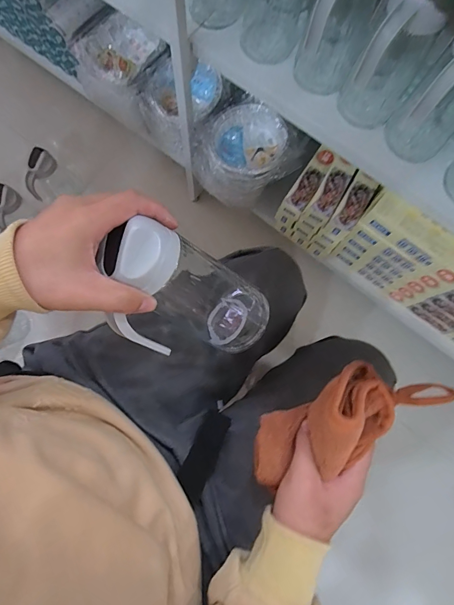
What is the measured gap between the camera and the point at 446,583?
895mm

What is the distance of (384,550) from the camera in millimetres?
953

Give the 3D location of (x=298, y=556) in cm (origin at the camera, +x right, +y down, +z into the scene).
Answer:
(5.6, 20.2, 29.0)

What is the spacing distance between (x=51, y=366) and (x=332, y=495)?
0.35 metres

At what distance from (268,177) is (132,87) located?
32.9 cm

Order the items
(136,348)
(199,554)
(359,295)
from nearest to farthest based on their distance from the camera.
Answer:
(199,554) < (136,348) < (359,295)

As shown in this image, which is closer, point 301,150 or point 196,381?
point 196,381

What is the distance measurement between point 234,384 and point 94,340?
20.0 centimetres

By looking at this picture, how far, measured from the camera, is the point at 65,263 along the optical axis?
257 mm

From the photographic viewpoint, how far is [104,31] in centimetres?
74.2

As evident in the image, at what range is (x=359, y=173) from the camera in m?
0.69

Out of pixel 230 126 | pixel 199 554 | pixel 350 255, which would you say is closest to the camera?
pixel 199 554

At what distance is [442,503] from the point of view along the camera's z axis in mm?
935

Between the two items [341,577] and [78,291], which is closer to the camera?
[78,291]

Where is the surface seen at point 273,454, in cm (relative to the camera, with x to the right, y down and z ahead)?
(4.2, 13.7, 33.1)

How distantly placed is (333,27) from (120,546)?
0.63 meters

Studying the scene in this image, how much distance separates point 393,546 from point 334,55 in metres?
1.11

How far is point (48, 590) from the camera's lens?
0.22 meters

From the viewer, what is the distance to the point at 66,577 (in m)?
0.23

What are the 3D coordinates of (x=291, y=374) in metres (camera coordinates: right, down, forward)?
(0.084, 0.094, 0.477)

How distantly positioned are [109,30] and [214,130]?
325 millimetres

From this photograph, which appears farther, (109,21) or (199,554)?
(109,21)

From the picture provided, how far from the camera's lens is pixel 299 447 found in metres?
0.33
